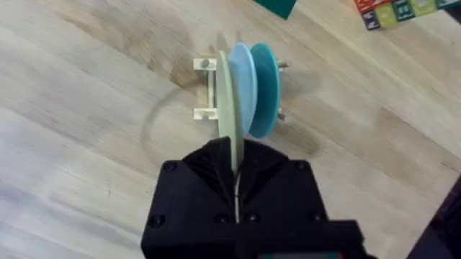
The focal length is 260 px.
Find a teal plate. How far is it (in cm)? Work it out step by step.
Pixel: (268, 104)
Edge pixels: (264, 137), (266, 44)
Size in the image = √((266 − 264)² + (137 − 44)²) = 93 px
Real size ≈ 10.2 cm
Depth = focal length × real size ÷ size in the image = 260 × 10.2 ÷ 93 = 28.5 cm
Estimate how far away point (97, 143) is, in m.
0.36
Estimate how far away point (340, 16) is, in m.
0.39
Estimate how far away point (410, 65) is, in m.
0.42
